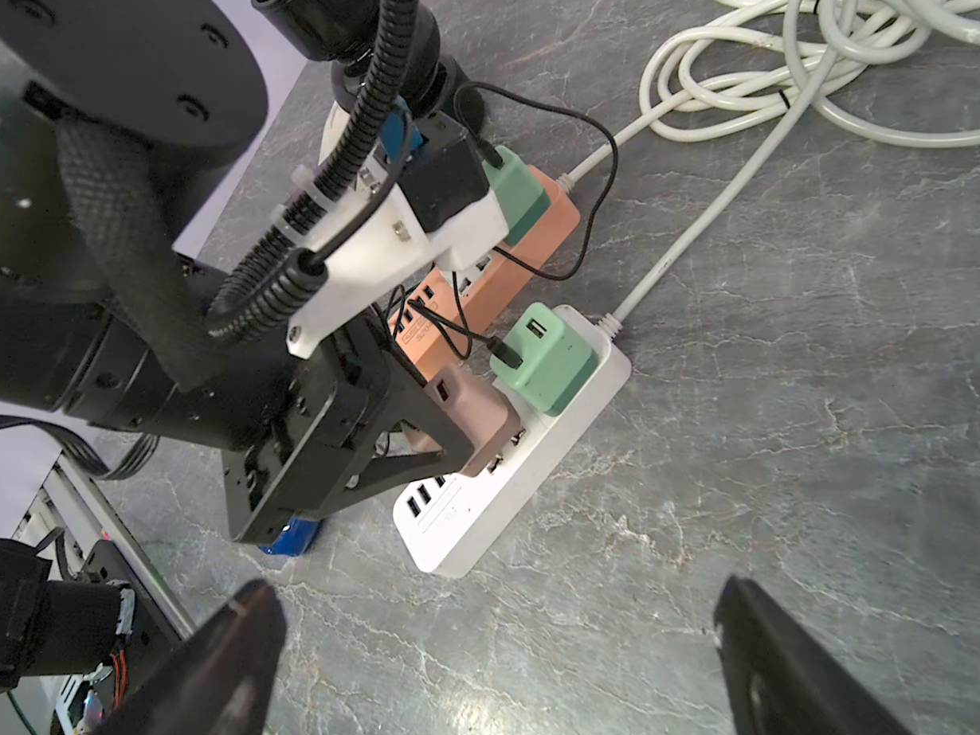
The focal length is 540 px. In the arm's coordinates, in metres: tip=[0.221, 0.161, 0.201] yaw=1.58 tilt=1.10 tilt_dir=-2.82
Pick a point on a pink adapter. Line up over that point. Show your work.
Pink adapter: at (470, 416)
Spot straight below the gripper: (723, 645)
Gap right in the image ≈ -0.076 m
Gap up in the image ≈ 0.085 m
Image right, in the arm's axes = (cos(yaw), sin(yaw)) = (cos(1.58), sin(1.58)) = (-0.009, 1.000)
Image up, in the arm's axes = (-sin(yaw), cos(yaw)) = (-1.000, -0.009)
Move = gap right · image right + gap up · image up = -0.076 · (-0.009, 1.000) + 0.085 · (-1.000, -0.009) = (-0.084, -0.077) m
Target = tip + move = (0.221, 0.161) + (-0.084, -0.077) = (0.137, 0.084) m
Length of the move = √((-0.084)² + (-0.077)²) = 0.114 m
Already lined up (within 0.02 m)? 0.114 ≥ 0.02, so no
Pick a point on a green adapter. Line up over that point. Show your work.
Green adapter: at (548, 357)
Spot straight below the gripper: (723, 645)
Gap right in the image ≈ -0.042 m
Gap up in the image ≈ 0.110 m
Image right, in the arm's axes = (cos(yaw), sin(yaw)) = (cos(1.58), sin(1.58)) = (-0.009, 1.000)
Image up, in the arm's axes = (-sin(yaw), cos(yaw)) = (-1.000, -0.009)
Move = gap right · image right + gap up · image up = -0.042 · (-0.009, 1.000) + 0.110 · (-1.000, -0.009) = (-0.110, -0.043) m
Target = tip + move = (0.221, 0.161) + (-0.110, -0.043) = (0.111, 0.118) m
Length of the move = √((-0.110)² + (-0.043)²) = 0.118 m
Already lined up (within 0.02 m)? 0.118 ≥ 0.02, so no
